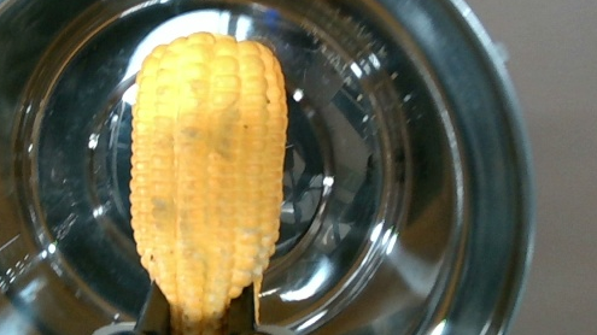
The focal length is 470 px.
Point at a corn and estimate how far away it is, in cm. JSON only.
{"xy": [210, 107], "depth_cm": 13.5}
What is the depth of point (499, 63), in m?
0.151
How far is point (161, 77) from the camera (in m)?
0.139
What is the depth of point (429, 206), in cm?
19.9
